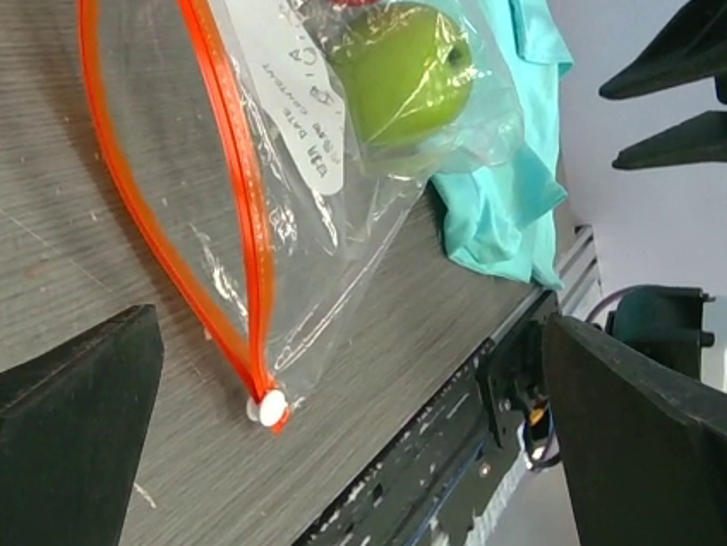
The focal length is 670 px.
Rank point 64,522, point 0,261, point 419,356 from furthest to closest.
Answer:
point 419,356
point 0,261
point 64,522

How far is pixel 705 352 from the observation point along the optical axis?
0.488 metres

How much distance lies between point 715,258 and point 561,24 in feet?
1.088

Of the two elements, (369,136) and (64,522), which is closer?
(64,522)

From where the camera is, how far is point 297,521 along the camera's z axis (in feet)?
1.084

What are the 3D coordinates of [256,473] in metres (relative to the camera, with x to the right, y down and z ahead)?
(-0.049, 0.090, 0.308)

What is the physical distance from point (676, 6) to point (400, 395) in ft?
1.871

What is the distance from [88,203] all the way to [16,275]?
0.038 metres

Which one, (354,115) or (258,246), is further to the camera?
(354,115)

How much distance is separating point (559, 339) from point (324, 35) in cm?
25.4

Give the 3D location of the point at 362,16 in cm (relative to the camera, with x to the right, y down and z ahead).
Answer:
(-0.1, -13.3, 34.3)

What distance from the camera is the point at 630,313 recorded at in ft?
1.748

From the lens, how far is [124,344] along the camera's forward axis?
0.125 m

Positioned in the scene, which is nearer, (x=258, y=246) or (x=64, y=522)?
(x=64, y=522)

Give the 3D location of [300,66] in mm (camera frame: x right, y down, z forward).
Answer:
(-24, -80, 258)

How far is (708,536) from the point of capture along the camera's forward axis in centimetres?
8.0

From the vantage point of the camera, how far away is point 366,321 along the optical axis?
1.289ft

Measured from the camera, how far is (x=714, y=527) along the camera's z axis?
0.258 ft

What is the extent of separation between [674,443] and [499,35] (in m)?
0.578

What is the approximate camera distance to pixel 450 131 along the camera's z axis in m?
0.378

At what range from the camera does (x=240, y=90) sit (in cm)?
22.5

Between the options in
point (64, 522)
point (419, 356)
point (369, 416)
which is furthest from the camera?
point (419, 356)

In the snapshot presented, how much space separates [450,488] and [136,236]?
30.1 centimetres
